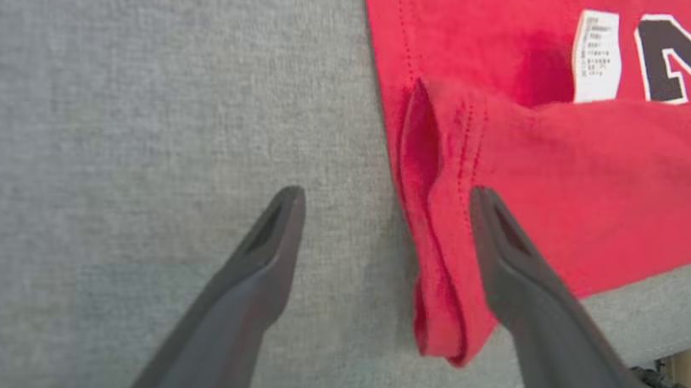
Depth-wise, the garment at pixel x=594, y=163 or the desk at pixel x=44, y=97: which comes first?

It looks like the desk is nearer.

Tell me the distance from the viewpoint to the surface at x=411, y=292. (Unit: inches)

5.9 inches from the camera.

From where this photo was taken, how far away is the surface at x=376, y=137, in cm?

About 14.2 centimetres.

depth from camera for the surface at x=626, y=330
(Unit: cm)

Roughly 18.9 centimetres.

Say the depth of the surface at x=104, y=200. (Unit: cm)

It's 11.9 centimetres away.

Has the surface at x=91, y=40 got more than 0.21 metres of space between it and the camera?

No

